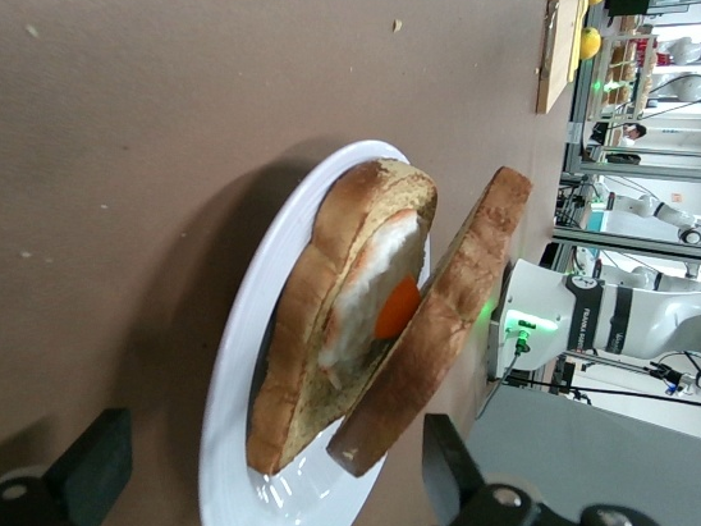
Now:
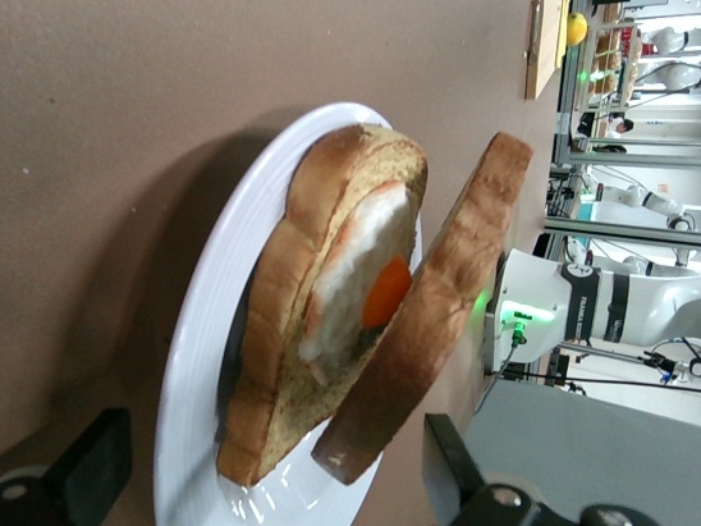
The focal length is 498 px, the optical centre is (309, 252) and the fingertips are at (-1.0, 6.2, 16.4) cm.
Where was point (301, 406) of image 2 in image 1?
[317, 406]
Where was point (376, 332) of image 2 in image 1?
[386, 342]
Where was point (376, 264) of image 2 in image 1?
[389, 283]
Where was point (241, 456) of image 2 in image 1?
[265, 449]
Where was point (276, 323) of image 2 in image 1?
[301, 334]
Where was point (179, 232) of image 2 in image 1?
[219, 252]
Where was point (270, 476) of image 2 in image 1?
[289, 467]
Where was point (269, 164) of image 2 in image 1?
[300, 200]
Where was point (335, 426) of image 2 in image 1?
[349, 426]
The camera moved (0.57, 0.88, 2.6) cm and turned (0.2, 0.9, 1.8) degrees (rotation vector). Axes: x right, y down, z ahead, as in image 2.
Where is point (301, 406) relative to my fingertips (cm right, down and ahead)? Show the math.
In image 1: (317, 406)
Lens distortion: small
Without the rotation = (317, 406) rotated by (-0.2, -0.9, -1.8) degrees = (314, 408)
Disparity in x = 314 - 301 = 13 px
Pixels from centre = 314 - 309 = 5 px
Depth = (focal length × move right - pixels from centre × move ahead) / disparity = (498 × 0.57 - 5 × 2.6) / 13 = (283.86 - 13) / 13 = 270.86 / 13 = 20.8 cm
Right of the camera = (x - centre x) × depth / focal length = (301 - 309) × 20.8 / 498 = -0.3 cm
Down from the camera = (y - centre y) × depth / focal length = (406 - 252) × 20.8 / 498 = 6.4 cm
From the fingertips = (right, down, depth) - fingertips = (-0.3, 6.4, 20.8) - (-1.0, 6.2, 16.4) = (0.7, 0.2, 4.4) cm
Between the fingers? no
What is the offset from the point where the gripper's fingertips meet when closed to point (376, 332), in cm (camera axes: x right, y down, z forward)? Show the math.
In image 1: (386, 342)
Lens distortion: small
Without the rotation = (386, 342) rotated by (-0.2, -0.9, -1.8) degrees = (381, 341)
Disparity in y = 341 - 332 = 9 px, too small to triangulate
Depth ≈ 21.7 cm
Right of the camera = (x - centre x) × depth / focal length = (376 - 309) × 21.7 / 498 = 2.9 cm
Down from the camera = (y - centre y) × depth / focal length = (332 - 252) × 21.7 / 498 = 3.5 cm
From the fingertips = (right, down, depth) - fingertips = (2.9, 3.5, 21.7) - (-1.0, 6.2, 16.4) = (3.9, -2.7, 5.3) cm
Between the fingers? no
